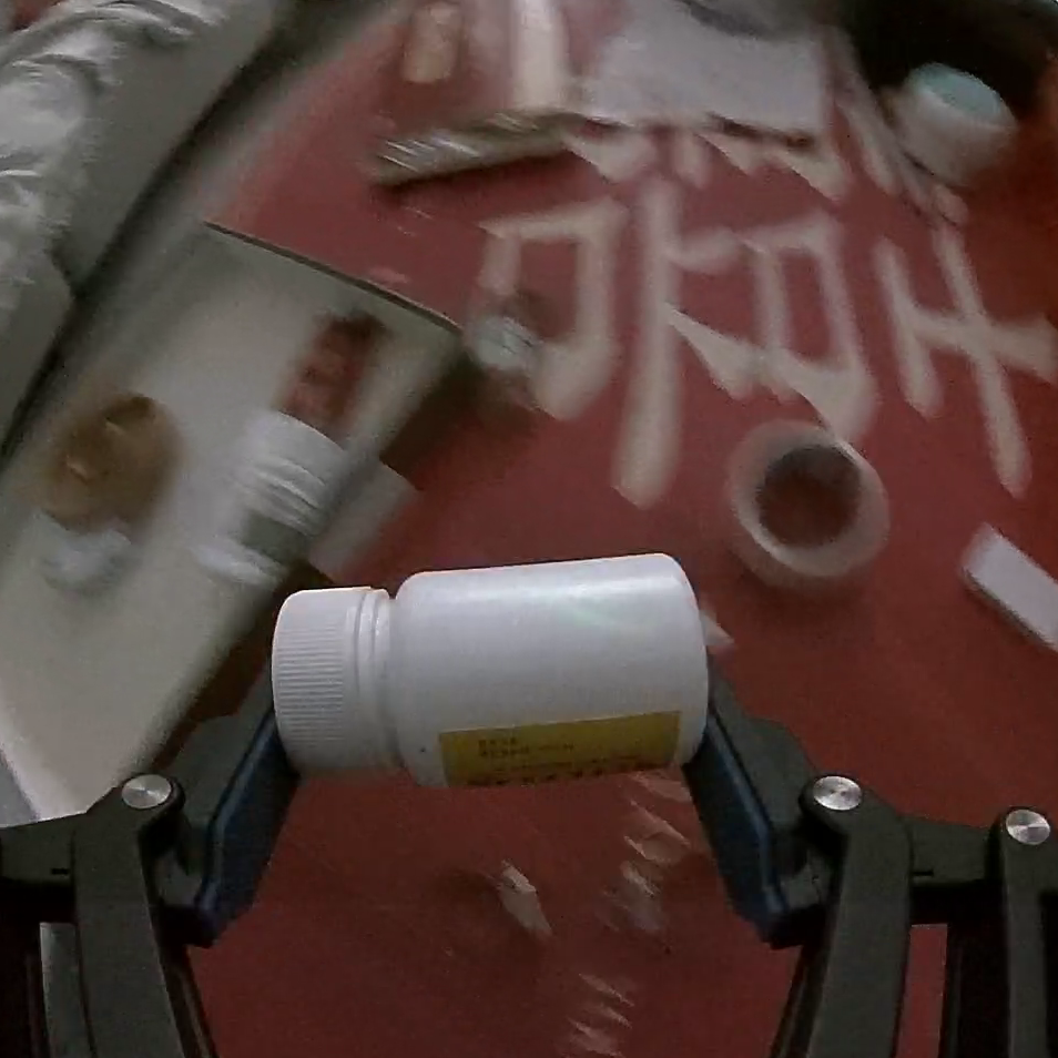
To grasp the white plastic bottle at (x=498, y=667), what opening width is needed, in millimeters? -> 32 millimeters.
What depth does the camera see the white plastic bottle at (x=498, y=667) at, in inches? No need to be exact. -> 4 inches.
